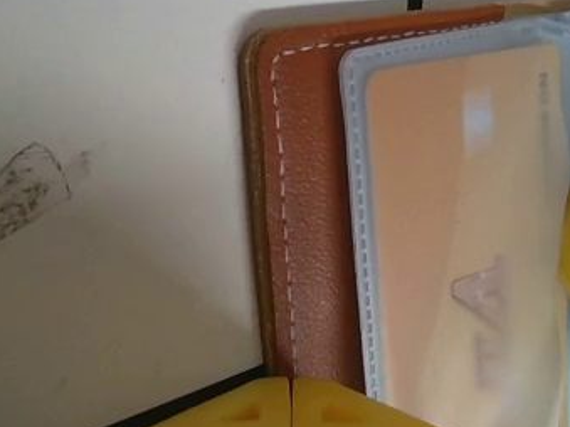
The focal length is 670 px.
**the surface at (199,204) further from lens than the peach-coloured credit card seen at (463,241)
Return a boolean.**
False

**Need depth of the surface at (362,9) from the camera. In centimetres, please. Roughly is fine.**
Roughly 9 centimetres

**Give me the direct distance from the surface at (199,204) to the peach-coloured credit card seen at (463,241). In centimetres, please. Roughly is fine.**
Roughly 5 centimetres

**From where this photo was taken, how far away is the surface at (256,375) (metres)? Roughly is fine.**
Roughly 0.09 metres

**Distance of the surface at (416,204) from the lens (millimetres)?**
Roughly 96 millimetres

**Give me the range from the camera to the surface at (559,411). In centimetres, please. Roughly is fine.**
Roughly 14 centimetres

